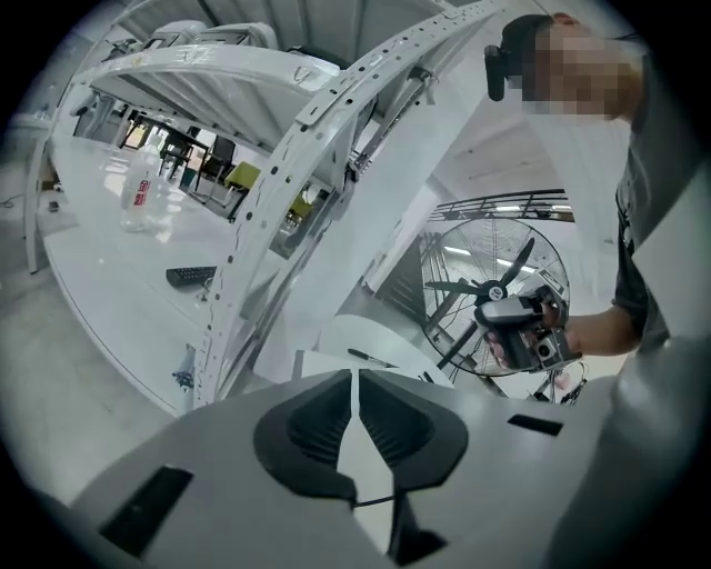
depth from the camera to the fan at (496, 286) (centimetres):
63.2
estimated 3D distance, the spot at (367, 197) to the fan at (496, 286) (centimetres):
68.4
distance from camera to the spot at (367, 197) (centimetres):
59.4
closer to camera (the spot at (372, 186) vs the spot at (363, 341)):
spot at (363, 341)
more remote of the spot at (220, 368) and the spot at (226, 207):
spot at (226, 207)
